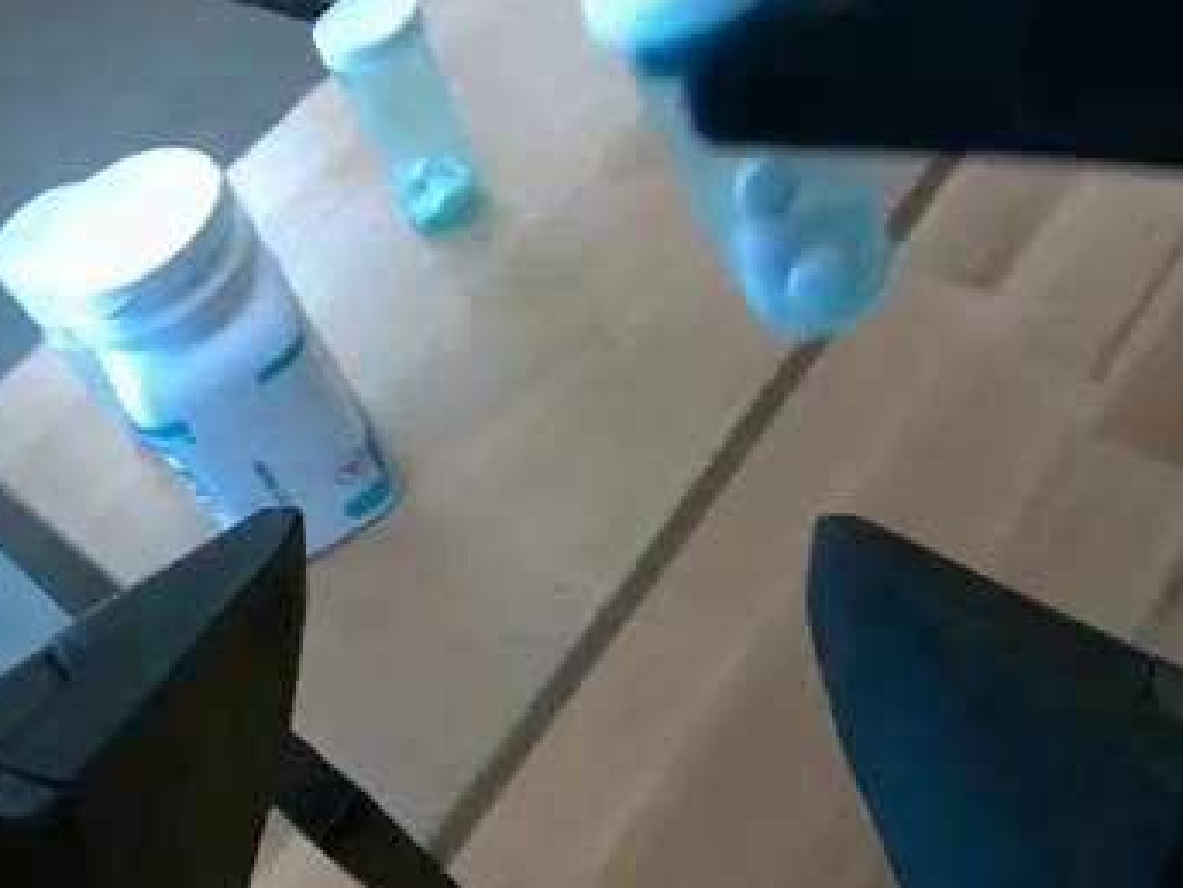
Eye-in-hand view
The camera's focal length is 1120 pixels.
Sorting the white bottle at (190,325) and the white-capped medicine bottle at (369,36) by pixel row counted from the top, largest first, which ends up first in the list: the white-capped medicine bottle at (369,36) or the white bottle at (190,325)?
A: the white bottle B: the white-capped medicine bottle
A
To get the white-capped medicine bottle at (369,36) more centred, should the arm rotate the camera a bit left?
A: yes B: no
A
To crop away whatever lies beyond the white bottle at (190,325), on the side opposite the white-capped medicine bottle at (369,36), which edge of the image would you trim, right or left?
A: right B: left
B
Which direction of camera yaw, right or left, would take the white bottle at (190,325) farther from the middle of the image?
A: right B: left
A
